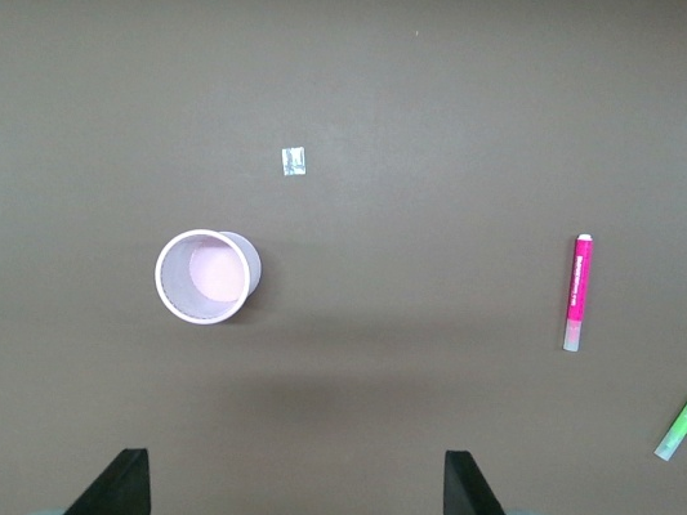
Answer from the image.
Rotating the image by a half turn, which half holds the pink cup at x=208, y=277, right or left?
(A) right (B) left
A
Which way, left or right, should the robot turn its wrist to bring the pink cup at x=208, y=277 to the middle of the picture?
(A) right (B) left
B
